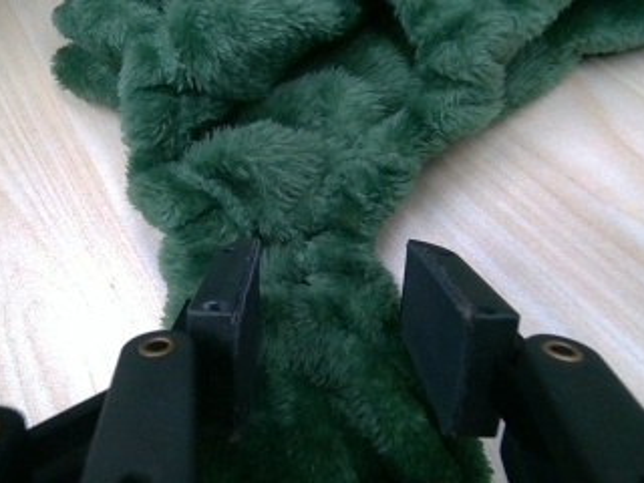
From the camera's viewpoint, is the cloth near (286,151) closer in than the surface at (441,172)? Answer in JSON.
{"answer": true}
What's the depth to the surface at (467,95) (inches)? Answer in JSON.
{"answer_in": 4.7}
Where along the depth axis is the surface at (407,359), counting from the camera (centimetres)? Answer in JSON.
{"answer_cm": 9.4}
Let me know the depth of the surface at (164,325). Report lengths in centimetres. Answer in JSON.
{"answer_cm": 10.4}
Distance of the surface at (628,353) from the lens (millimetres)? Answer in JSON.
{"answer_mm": 116}
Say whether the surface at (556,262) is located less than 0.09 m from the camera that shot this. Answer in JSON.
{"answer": false}
